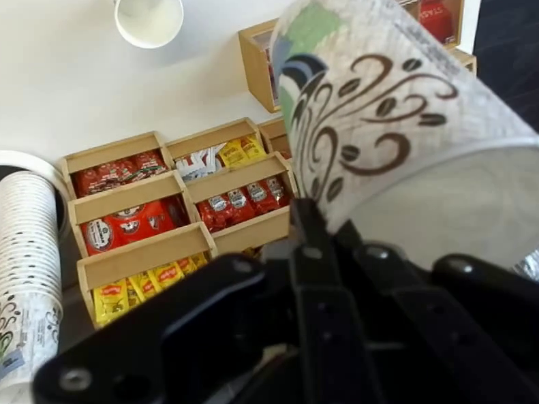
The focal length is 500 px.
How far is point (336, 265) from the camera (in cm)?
12.3
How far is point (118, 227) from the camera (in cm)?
71.0
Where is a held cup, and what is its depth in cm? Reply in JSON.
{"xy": [376, 92], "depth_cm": 14.8}
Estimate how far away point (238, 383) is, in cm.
11.6
